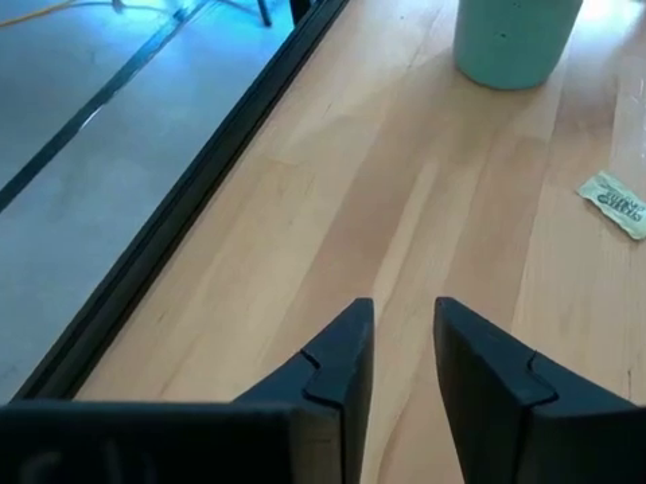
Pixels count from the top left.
**Question:** the depth at pixel x=416, y=101? Answer in cm.
**Answer:** Its depth is about 39.1 centimetres.

**Question:** Measure pixel x=261, y=283 to pixel x=416, y=101, straight line. Answer in cm.
**Answer:** roughly 21.8 centimetres

**Question:** So is pixel x=217, y=156 further from the camera than 50 centimetres, would you say? Write 1 for yes and 0 for no.
**Answer:** 0

**Question:** I need to know: is pixel x=261, y=283 over 20 centimetres from the camera? Write 1 for yes and 0 for no.
**Answer:** 1

**Question:** Pixel x=151, y=51 is how far from the camera? Answer in cm.
**Answer:** 198.8 centimetres.

**Question:** Along the viewing direction, how far away is pixel x=10, y=256? Answer in cm.
**Answer:** I'd estimate 147.3 centimetres.

